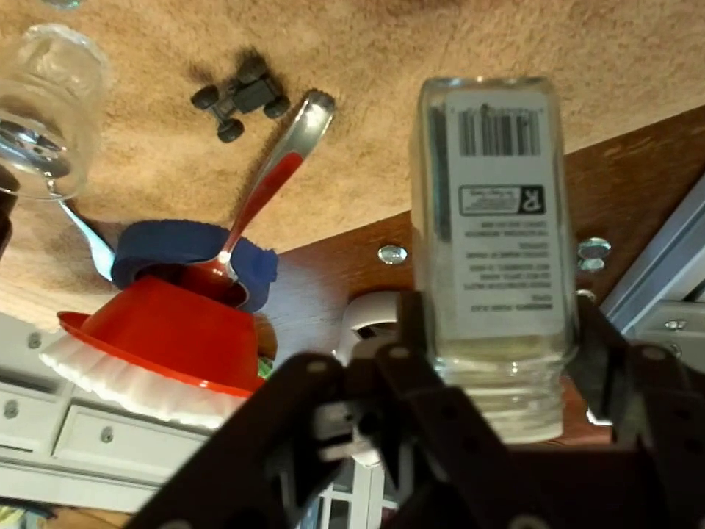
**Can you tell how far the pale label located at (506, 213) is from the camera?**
In camera coordinates, the pale label located at (506, 213) has a depth of 14.3 cm.

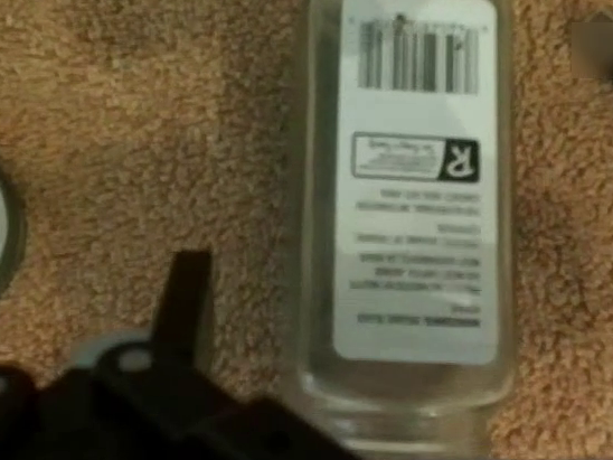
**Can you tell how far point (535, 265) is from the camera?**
In camera coordinates, point (535, 265) has a depth of 19.5 cm.

